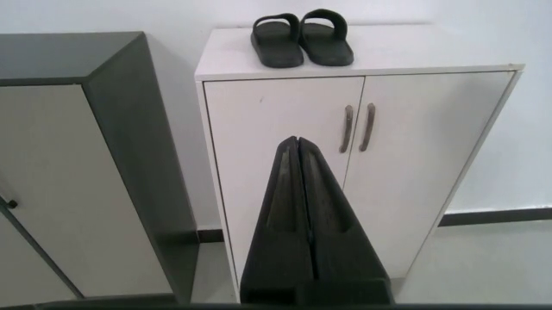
Query: Find how much deeper the spot at (491,246) is than the spot at (40,162) in this image. Answer in inches.
Result: Around 23 in
Query: Give the depth of the spot at (503,192) relative to the camera. Answer in inches.
Result: Around 42 in
Query: Can you tell how far the spot at (294,36) is from the camera? Answer in inches.
Result: Around 19 in
Query: For this image, determine the depth of the spot at (492,165). Answer in inches.
Result: Around 38 in
Query: What distance is the spot at (491,185) from the camera at? Answer in inches.
Result: Around 41 in
Query: Is distance camera to the spot at (491,195) smaller than 30 in? True or false?
Result: False
Query: Kindly provide the distance between the spot at (40,162) and the spot at (491,246). Answer in inches.
Result: Around 53 in
